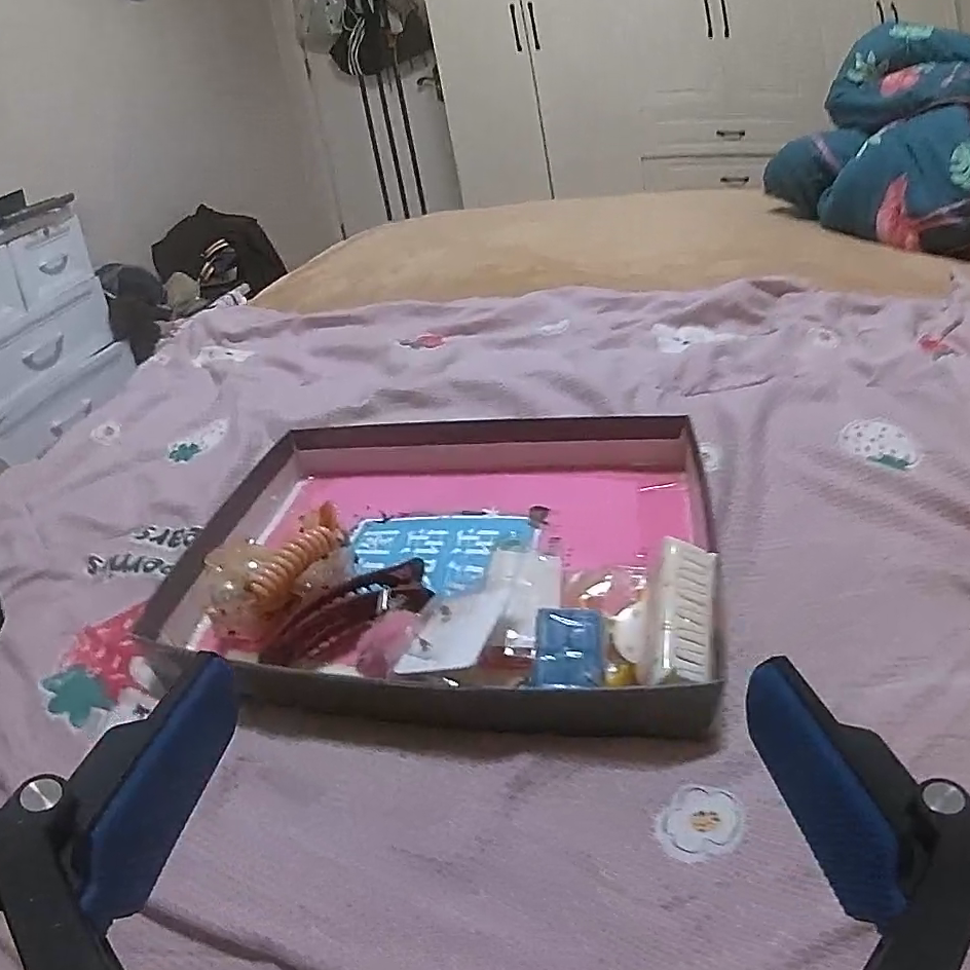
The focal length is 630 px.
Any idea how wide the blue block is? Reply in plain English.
I'd say 30 mm.

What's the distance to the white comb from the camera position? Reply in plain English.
260 mm or so.

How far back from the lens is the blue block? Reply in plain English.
About 262 mm from the camera.

